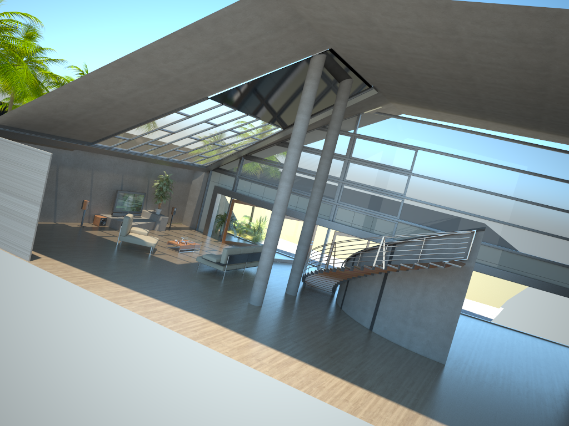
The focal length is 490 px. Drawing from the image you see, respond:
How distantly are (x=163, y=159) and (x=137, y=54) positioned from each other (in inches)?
338

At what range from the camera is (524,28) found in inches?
328

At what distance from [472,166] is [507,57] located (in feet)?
25.6

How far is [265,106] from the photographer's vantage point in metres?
15.9

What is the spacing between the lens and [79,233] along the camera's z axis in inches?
650

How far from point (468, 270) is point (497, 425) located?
3849 millimetres

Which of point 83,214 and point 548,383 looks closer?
point 548,383

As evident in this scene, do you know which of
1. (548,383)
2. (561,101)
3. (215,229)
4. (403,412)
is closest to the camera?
(403,412)

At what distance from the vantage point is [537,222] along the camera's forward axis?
55.2 ft

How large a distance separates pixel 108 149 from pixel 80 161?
1411 mm

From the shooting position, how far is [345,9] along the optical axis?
9648 mm

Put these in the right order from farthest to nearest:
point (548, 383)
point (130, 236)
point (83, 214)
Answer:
point (83, 214) > point (130, 236) > point (548, 383)

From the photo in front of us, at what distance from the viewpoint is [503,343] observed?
16.3 metres

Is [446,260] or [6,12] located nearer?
[446,260]

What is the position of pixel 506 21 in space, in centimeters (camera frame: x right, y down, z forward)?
(373, -321, 827)

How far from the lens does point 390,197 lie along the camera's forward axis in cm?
1833

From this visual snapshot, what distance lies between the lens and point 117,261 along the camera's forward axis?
563 inches

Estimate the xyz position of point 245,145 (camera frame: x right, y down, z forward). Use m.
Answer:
(-1.55, -2.72, 19.82)

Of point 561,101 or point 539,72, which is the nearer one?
point 539,72

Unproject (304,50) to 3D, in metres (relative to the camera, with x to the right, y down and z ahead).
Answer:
(0.51, -4.13, 12.48)

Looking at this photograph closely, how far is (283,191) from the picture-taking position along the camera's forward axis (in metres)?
13.1

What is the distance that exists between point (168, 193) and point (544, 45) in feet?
50.5

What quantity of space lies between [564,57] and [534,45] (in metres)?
0.73
